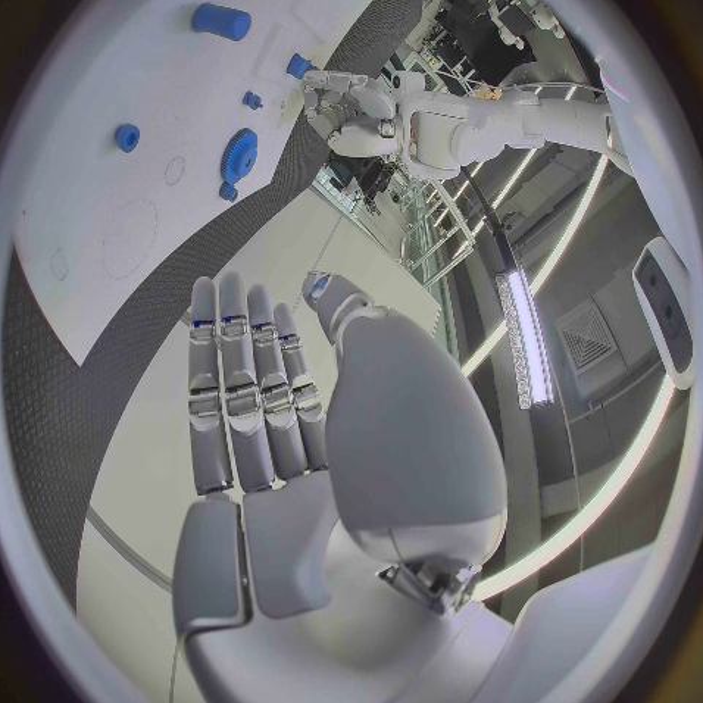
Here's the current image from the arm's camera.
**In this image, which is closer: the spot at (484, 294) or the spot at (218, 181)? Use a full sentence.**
Of the spot at (484, 294) and the spot at (218, 181), the lower depth value goes to the spot at (218, 181).

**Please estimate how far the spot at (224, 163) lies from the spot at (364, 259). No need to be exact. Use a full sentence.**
As the crow flies, the spot at (224, 163) to the spot at (364, 259) is 1161 millimetres.

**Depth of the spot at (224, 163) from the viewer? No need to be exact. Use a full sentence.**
The spot at (224, 163) has a depth from the camera of 166 millimetres.

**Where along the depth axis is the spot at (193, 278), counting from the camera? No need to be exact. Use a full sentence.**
The z-distance from the camera to the spot at (193, 278) is 264 millimetres.

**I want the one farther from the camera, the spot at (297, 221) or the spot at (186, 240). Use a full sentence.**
Ranking the spot at (297, 221) and the spot at (186, 240) by depth, the farther comes out as the spot at (297, 221).

